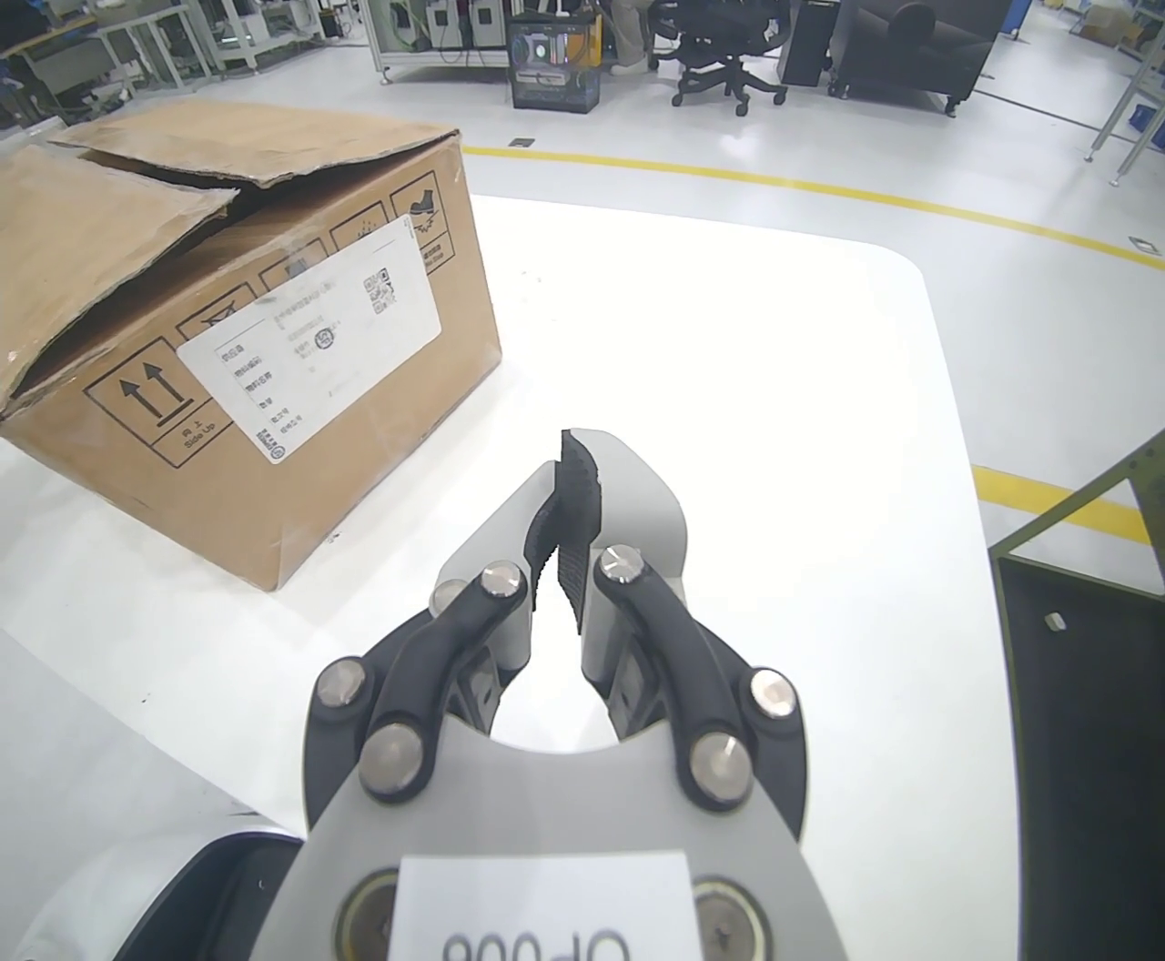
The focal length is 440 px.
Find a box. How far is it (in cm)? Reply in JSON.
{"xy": [248, 305], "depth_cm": 18.6}
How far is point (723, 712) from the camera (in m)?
0.06
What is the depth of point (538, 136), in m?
2.20
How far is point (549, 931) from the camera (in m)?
0.05
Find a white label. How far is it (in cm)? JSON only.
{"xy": [293, 359], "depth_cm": 21.4}
